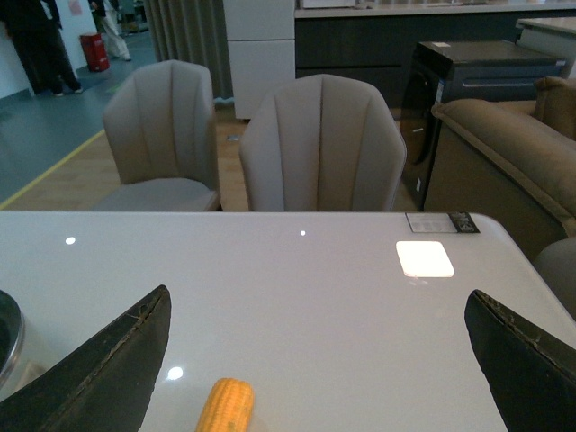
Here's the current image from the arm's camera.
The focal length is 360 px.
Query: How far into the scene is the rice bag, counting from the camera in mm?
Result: Not in the image.
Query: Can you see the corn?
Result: Yes.
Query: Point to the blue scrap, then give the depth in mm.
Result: Not visible.
